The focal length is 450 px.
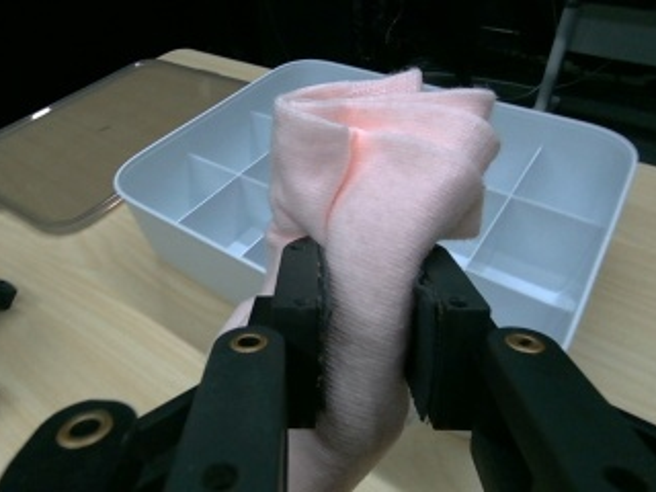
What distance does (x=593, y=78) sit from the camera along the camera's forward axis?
6.109 ft

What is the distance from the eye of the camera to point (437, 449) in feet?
0.821

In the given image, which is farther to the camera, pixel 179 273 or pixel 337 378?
pixel 179 273

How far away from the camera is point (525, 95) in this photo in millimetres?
1823

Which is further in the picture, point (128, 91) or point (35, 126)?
point (128, 91)

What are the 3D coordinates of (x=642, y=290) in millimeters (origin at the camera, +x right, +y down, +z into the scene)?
(225, 32, 319)

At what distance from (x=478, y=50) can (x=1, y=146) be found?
1956 millimetres

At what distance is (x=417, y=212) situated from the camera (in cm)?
8.4

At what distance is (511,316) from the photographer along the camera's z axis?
0.884 feet

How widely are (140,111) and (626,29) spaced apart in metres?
1.562

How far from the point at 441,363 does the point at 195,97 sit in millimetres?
564

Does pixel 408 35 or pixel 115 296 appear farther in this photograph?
pixel 408 35

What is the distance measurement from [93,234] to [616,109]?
76.72 inches

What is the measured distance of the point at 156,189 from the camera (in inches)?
14.02

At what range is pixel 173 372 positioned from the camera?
0.293m

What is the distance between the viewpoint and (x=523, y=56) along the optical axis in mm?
1913

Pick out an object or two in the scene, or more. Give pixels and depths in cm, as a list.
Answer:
- folded pink cloth (382, 173): 8.8 cm
- white tray (566, 132): 33.9 cm
- lid (62, 142): 50.3 cm

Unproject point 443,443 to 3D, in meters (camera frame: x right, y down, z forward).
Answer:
(0.065, 0.112, 0.252)
